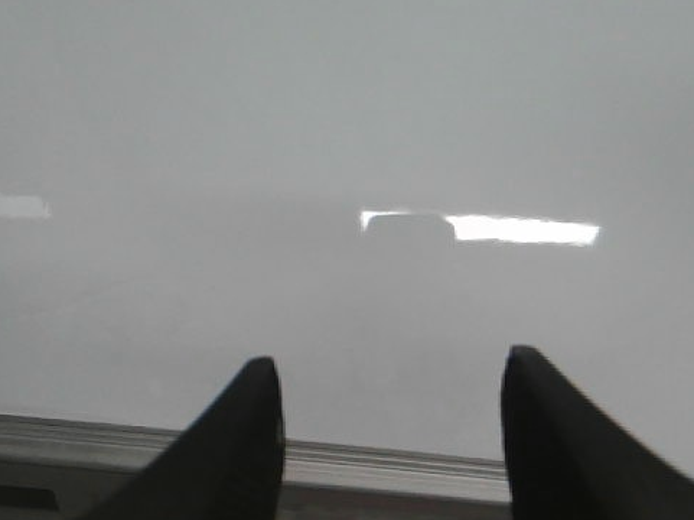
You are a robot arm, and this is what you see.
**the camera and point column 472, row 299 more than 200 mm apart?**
yes

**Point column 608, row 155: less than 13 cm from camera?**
no

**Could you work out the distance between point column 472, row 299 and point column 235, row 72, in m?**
0.143 m

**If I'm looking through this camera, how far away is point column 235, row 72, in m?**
0.307 m

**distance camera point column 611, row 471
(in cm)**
7.8 cm

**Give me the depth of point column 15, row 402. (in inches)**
13.0 in

